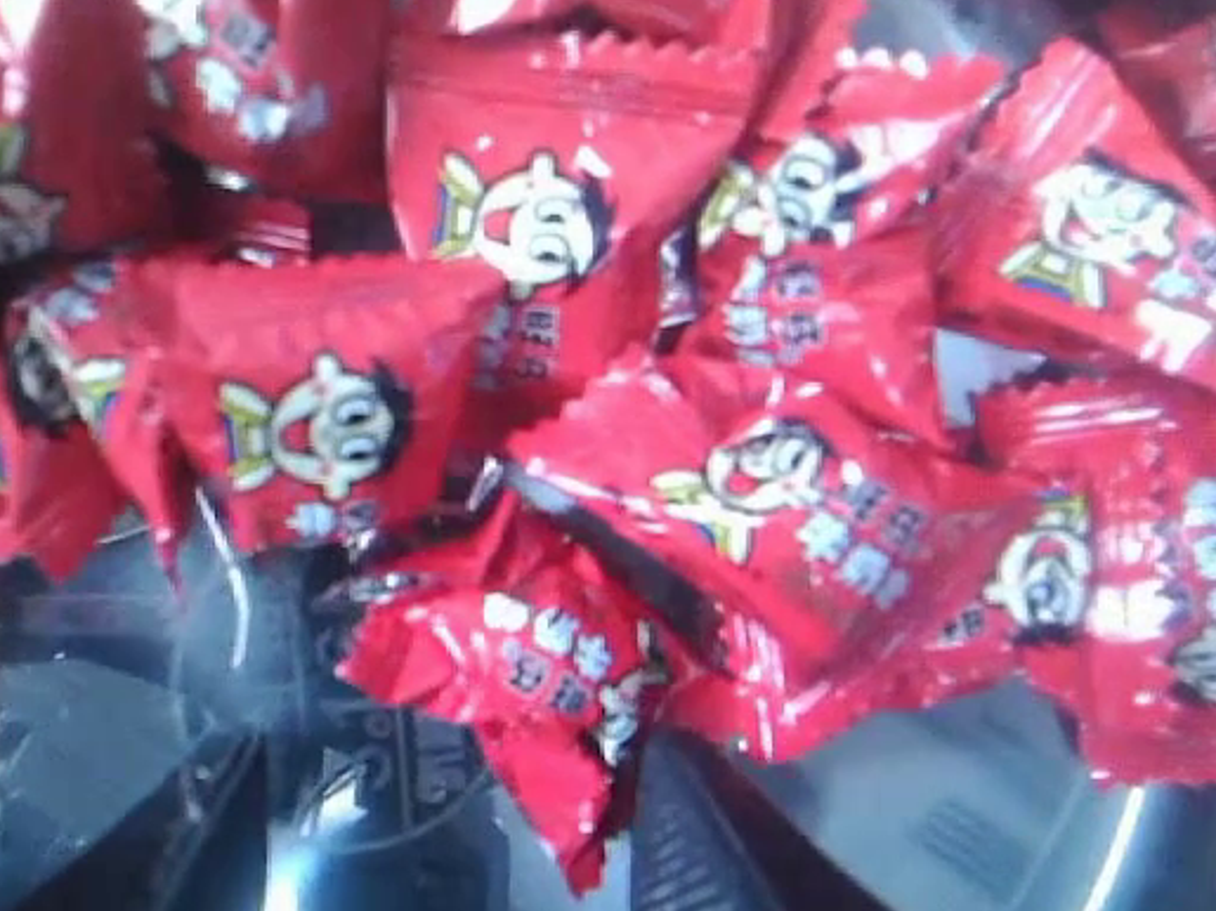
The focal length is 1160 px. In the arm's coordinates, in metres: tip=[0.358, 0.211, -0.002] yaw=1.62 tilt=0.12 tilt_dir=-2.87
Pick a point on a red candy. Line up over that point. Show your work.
Red candy: at (551, 156)
Going straight down, the gripper lands at: (457, 766)
Gap right in the image ~ 0.006 m
Gap up in the image ~ 0.066 m
Image right, in the arm's axes = (cos(yaw), sin(yaw)) = (cos(1.62), sin(1.62)) = (-0.049, 0.999)
Image up, in the arm's axes = (-sin(yaw), cos(yaw)) = (-0.999, -0.049)
Move = gap right * image right + gap up * image up = 0.006 * (-0.049, 0.999) + 0.066 * (-0.999, -0.049) = (-0.066, 0.003) m
Goal = tip + move = (0.358, 0.211) + (-0.066, 0.003) = (0.292, 0.214) m
Length of the move = sqrt((-0.066)**2 + 0.003**2) = 0.066 m
Lined up before the move (within 0.02 m)? 0.066 >= 0.02, so no
